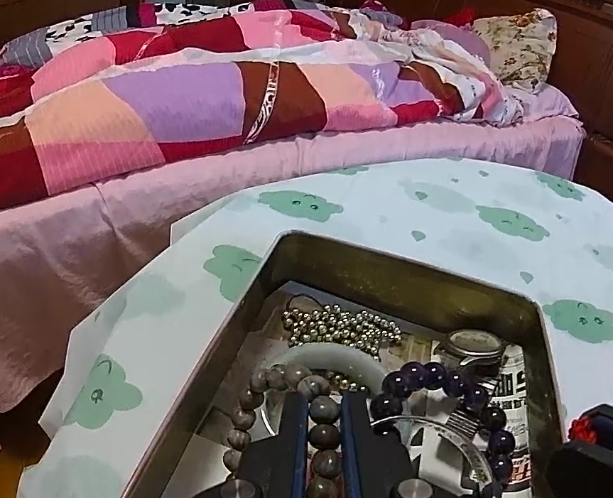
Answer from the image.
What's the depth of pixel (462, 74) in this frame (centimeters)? 115.7 cm.
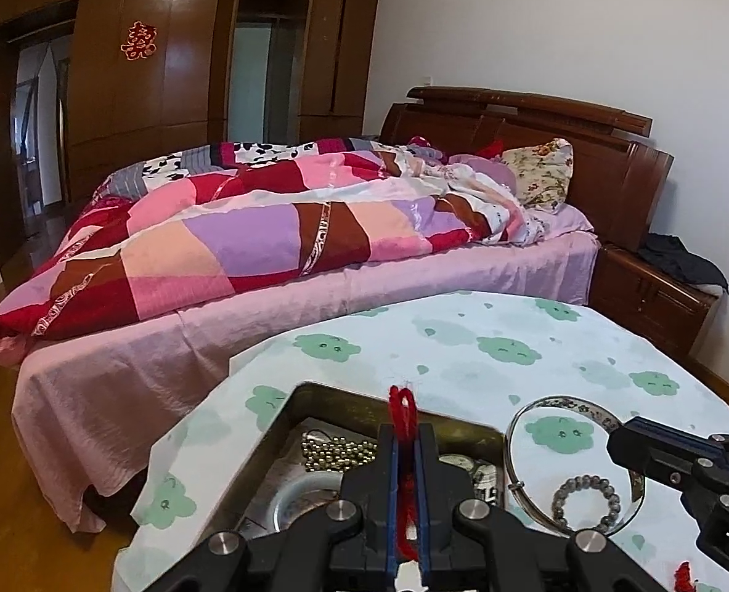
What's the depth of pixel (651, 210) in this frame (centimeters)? 122.2 cm.
